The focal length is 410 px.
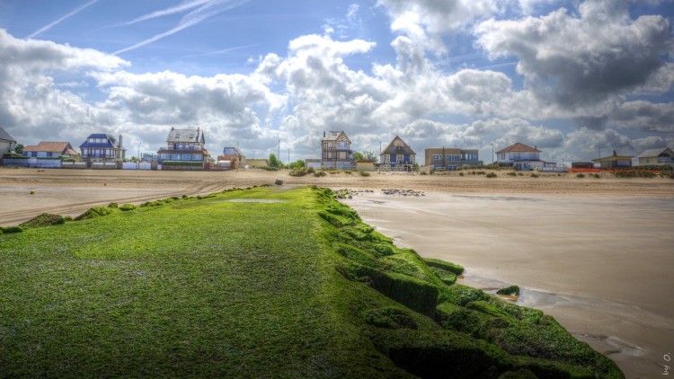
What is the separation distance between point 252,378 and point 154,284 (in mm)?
1696

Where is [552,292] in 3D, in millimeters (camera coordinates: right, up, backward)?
(3093, -1479, -5957)

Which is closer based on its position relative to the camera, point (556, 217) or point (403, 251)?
point (403, 251)

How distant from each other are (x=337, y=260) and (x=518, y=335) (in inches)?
71.0

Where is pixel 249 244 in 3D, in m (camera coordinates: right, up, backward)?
(-1.04, -0.65, -4.90)

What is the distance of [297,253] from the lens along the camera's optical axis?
445cm

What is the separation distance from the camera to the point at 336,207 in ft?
39.8

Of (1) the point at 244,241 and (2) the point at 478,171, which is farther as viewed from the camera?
(2) the point at 478,171

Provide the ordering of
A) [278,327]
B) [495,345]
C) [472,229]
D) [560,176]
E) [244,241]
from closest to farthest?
[278,327] < [495,345] < [244,241] < [472,229] < [560,176]

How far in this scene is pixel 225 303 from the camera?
2.99 meters

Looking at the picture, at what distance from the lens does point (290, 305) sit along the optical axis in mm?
2971

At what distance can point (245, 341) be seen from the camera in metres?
2.41

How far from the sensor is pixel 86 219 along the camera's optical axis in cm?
767

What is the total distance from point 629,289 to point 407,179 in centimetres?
3825

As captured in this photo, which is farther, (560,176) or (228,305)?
(560,176)

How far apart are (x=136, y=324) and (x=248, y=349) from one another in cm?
81

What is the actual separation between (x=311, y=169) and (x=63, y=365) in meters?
51.9

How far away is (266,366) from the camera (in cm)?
218

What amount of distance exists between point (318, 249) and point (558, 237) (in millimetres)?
8291

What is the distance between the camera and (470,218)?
14.5m

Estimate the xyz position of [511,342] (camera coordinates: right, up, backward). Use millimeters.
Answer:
(1429, -1253, -3389)

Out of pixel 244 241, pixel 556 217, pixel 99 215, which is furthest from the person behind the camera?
pixel 556 217

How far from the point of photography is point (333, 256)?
4.46 m
